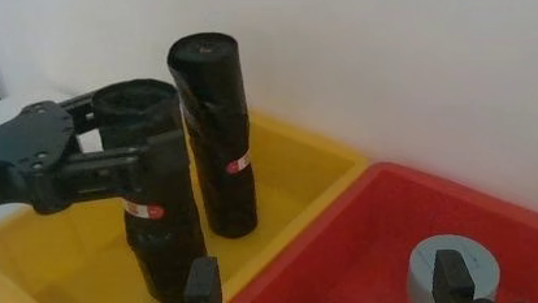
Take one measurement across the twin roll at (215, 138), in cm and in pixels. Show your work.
True size ≈ 16.7 cm
Opposite edges: (199, 34), (231, 239)
Size in pixels = √((231 - 199)² + (239 - 34)²) = 207 px
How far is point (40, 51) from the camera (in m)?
0.665
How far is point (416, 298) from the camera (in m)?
0.289
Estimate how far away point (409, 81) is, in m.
0.377
